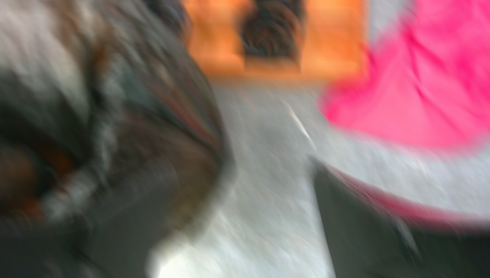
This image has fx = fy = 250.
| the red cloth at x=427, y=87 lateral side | right |
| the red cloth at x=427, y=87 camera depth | 13.5 in |
